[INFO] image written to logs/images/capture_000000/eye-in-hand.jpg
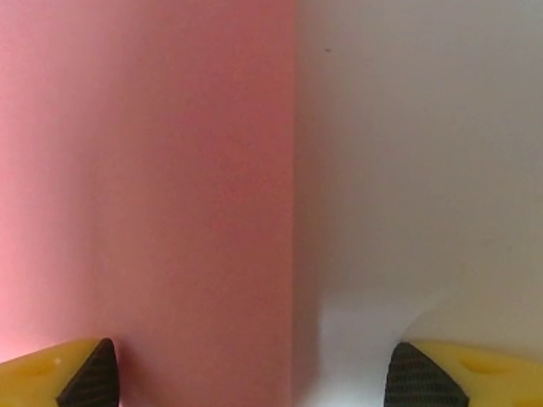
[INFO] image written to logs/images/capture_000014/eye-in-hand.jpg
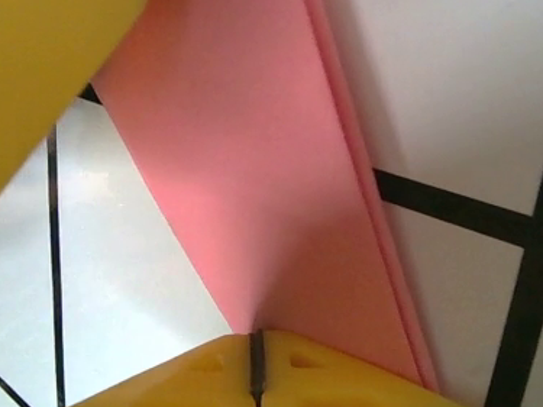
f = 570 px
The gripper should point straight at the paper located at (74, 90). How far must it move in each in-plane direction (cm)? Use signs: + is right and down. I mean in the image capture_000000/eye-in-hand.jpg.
(-2.9, -4.1)

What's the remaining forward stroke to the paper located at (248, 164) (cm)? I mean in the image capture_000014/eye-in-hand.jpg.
0.8

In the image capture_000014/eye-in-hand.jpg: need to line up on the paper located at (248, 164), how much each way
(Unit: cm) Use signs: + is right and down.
(-0.2, -3.3)

